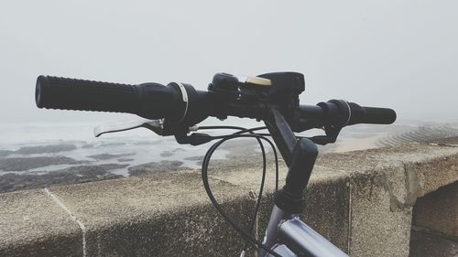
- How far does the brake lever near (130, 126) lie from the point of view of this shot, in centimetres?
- 60.9 centimetres
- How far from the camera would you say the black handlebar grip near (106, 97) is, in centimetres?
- 50.8 centimetres
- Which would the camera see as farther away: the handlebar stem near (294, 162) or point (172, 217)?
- Point (172, 217)
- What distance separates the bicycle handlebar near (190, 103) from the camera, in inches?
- 22.3 inches
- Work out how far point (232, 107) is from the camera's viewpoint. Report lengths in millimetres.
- 608 millimetres
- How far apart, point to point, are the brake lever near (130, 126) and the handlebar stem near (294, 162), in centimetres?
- 20.6 centimetres
